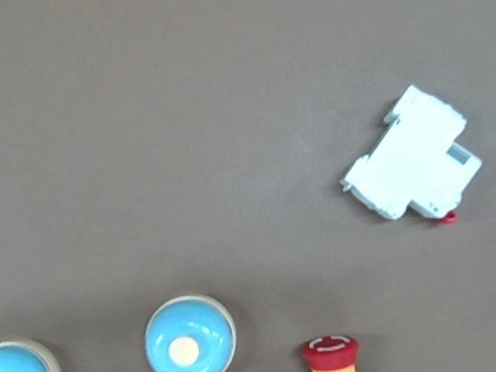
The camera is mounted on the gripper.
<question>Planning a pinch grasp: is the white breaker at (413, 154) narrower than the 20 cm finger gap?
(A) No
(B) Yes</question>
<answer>B</answer>
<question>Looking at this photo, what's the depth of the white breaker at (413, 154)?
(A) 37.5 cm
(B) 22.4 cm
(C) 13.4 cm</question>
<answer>A</answer>
